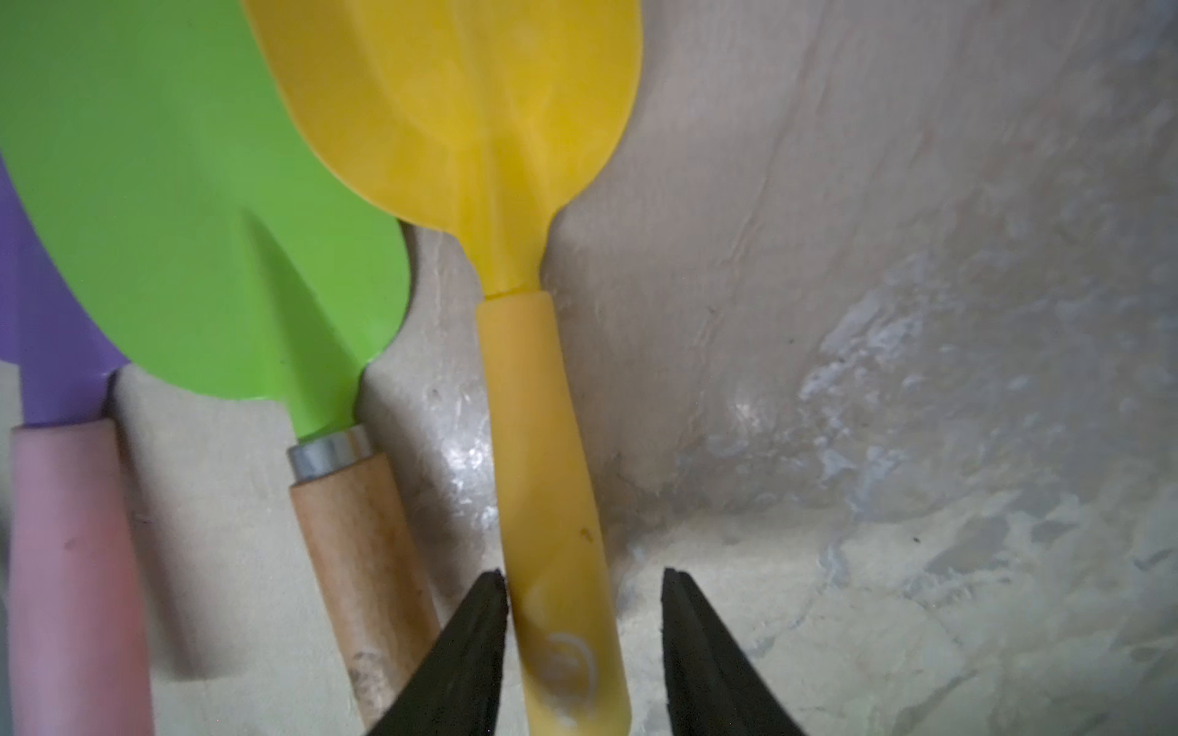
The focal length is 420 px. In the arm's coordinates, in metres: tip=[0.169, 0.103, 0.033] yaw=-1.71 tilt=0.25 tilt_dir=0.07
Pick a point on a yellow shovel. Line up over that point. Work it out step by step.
Yellow shovel: at (536, 414)
Going straight down, the gripper lands at: (584, 600)
Offset right in the picture ≈ -0.011 m
Offset up in the picture ≈ 0.042 m
Picture right, in the arm's axes = (cos(yaw), sin(yaw)) = (cos(-1.71), sin(-1.71)) = (-0.139, -0.990)
Picture up, in the arm's axes = (-sin(yaw), cos(yaw)) = (0.990, -0.139)
Move = offset right × picture right + offset up × picture up = -0.011 × (-0.139, -0.990) + 0.042 × (0.990, -0.139) = (0.043, 0.005) m
Goal = tip + move = (0.169, 0.103) + (0.043, 0.005) = (0.212, 0.108) m
Length of the move = √(0.043² + 0.005²) = 0.043 m
Lined up before moving (within 0.02 m)? 0.043 ≥ 0.02, so no
